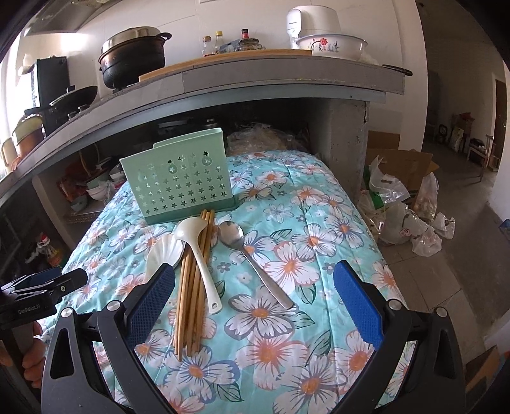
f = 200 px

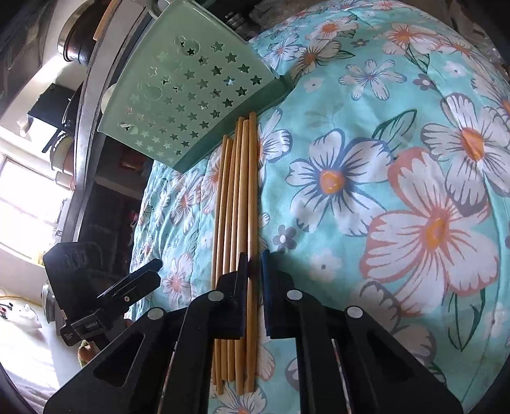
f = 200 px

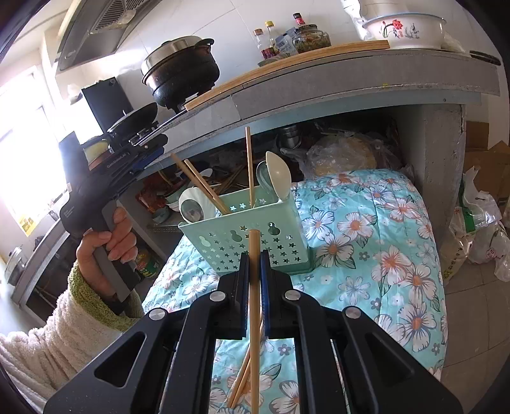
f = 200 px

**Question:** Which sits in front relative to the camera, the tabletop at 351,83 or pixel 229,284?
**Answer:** pixel 229,284

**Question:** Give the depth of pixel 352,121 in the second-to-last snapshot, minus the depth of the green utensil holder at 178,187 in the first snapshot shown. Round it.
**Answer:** -22 centimetres

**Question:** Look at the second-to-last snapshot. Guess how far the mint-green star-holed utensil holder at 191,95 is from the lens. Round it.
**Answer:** 16 centimetres

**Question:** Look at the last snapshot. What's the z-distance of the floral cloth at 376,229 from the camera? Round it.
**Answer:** 29 centimetres

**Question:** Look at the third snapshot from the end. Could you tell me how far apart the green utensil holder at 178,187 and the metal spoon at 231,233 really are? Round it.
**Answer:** 13 centimetres

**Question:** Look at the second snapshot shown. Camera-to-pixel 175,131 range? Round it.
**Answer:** 20 centimetres

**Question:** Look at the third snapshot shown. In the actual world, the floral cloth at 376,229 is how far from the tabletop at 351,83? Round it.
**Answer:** 25 centimetres

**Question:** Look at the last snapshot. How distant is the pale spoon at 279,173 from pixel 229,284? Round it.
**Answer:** 16 centimetres

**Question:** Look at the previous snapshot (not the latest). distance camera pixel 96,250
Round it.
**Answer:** 113 centimetres

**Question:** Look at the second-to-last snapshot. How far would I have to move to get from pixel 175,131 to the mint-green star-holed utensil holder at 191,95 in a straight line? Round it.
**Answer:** 5 centimetres

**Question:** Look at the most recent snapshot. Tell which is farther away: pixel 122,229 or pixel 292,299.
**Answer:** pixel 122,229

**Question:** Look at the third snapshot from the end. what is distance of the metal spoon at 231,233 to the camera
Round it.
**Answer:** 29 centimetres

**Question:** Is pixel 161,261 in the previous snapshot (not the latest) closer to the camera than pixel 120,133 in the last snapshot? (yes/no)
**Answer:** yes

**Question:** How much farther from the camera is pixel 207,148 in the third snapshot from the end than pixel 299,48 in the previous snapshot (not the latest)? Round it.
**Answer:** 13 centimetres

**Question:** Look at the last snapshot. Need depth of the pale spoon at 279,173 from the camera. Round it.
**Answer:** 23 centimetres

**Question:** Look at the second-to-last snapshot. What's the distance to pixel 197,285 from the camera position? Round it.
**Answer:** 17 centimetres

